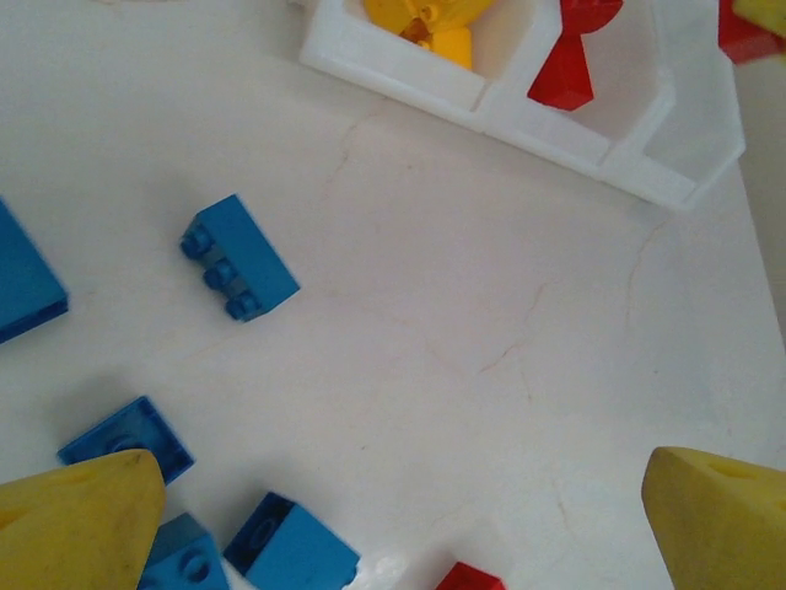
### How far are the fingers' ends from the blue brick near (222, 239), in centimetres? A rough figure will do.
13 cm.

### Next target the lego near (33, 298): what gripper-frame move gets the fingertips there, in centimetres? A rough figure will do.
Left: 12 cm / up: 0 cm / forward: 7 cm.

